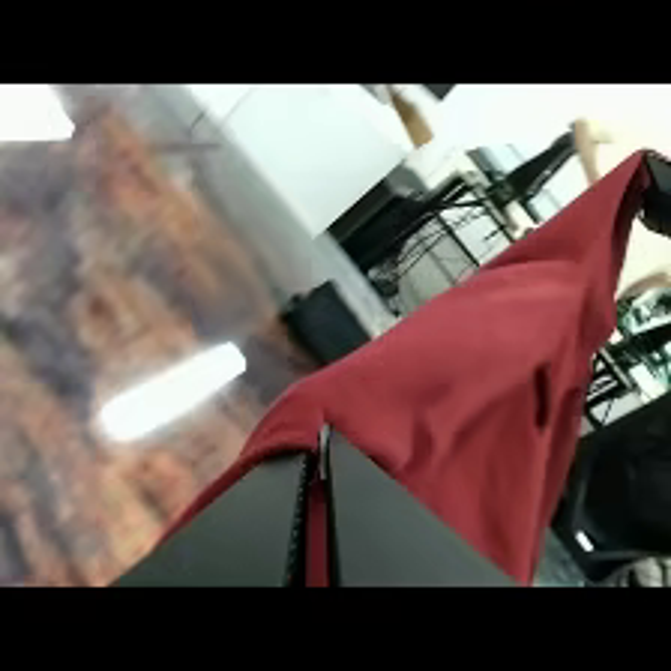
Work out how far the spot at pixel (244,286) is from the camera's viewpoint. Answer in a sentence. From the lens, the spot at pixel (244,286) is about 1020 mm away.
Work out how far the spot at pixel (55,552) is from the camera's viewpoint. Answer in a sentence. From the lens, the spot at pixel (55,552) is about 565 mm away.
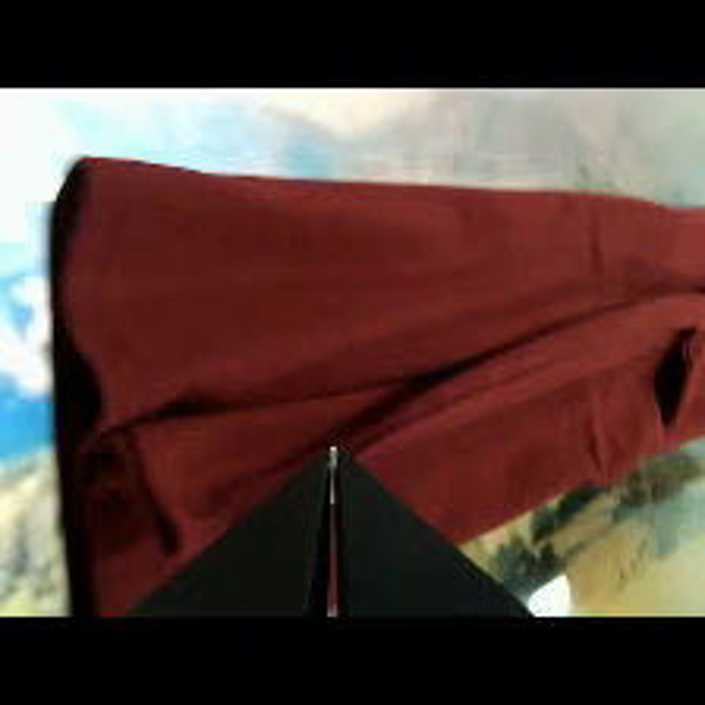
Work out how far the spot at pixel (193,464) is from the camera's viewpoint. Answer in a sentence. From the lens, the spot at pixel (193,464) is about 326 mm away.
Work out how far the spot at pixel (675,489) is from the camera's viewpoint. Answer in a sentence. From the lens, the spot at pixel (675,489) is about 649 mm away.
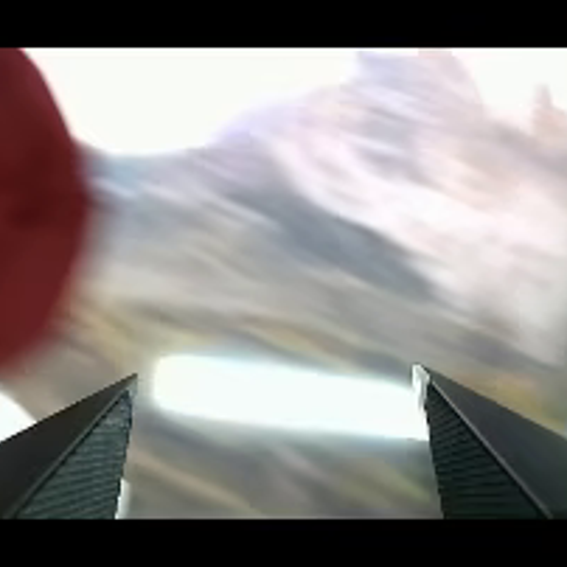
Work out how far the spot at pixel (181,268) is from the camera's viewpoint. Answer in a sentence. From the lens, the spot at pixel (181,268) is about 488 mm away.
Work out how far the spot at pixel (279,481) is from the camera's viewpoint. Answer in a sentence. From the lens, the spot at pixel (279,481) is about 472 mm away.
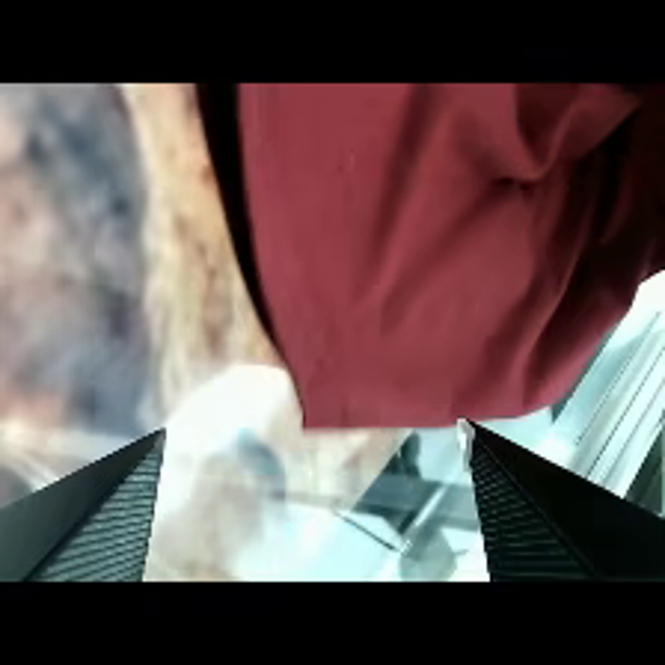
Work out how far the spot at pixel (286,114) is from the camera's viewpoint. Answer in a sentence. From the lens, the spot at pixel (286,114) is about 235 mm away.
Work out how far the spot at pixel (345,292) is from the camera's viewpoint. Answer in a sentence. From the lens, the spot at pixel (345,292) is about 283 mm away.
